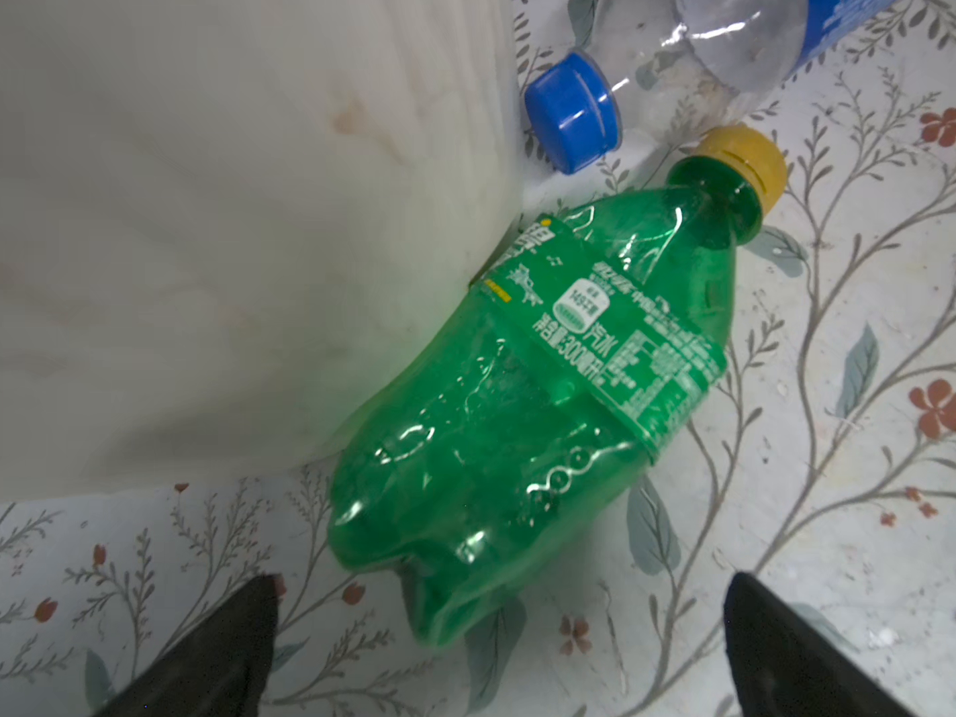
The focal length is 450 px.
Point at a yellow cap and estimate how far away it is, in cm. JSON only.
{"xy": [736, 146], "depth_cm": 13.2}
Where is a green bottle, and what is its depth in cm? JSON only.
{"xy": [571, 364], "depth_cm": 11.7}
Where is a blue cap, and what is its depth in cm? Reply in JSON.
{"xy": [571, 106], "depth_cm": 13.4}
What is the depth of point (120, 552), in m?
0.174
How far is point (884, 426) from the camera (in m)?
0.135
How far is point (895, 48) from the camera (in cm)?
16.1
